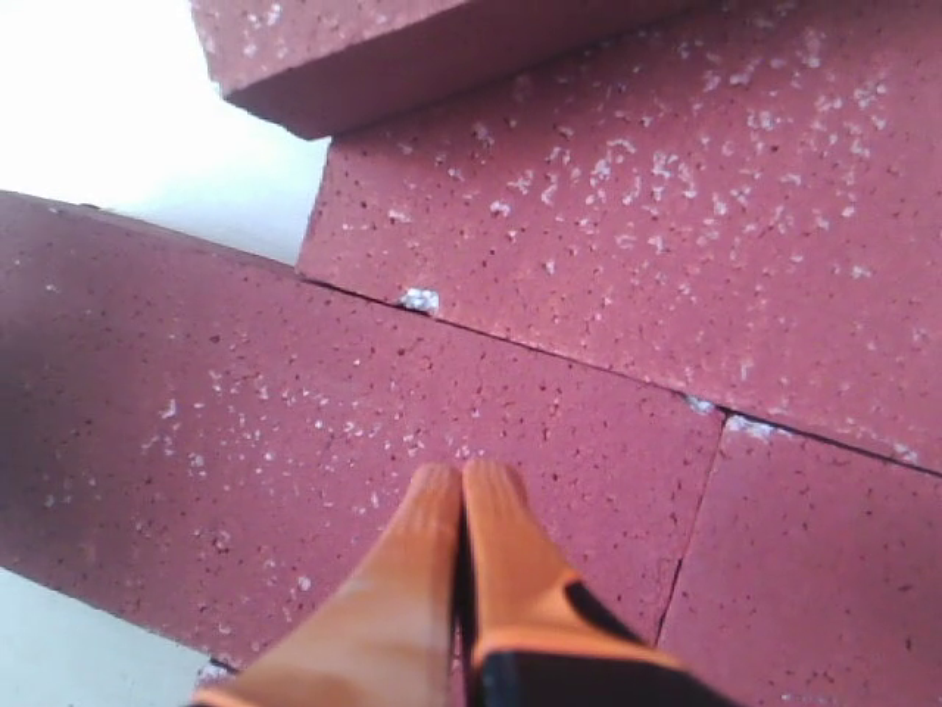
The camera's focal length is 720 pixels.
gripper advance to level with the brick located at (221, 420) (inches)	4
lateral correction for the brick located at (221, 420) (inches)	left: 3
